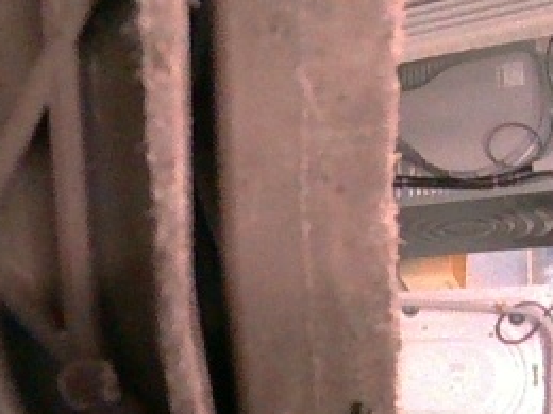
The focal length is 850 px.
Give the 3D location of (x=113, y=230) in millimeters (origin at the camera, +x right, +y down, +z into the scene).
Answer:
(-15, 2, 76)

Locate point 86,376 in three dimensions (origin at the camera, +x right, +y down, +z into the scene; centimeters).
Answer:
(-1.7, 1.5, 7.3)

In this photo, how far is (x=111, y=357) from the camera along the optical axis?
7.6 cm

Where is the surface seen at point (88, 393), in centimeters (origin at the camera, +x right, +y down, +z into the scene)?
(-1.7, 1.7, 7.3)

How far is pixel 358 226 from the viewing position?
75 mm

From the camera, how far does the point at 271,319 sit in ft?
0.242

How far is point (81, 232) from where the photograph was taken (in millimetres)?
75

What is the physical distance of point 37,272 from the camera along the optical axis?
74 mm

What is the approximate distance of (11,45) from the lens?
7.3 cm

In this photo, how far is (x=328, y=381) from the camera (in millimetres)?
73

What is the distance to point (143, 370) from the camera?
76 millimetres

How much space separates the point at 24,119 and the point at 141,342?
23 millimetres

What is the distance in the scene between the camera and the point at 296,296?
74 mm
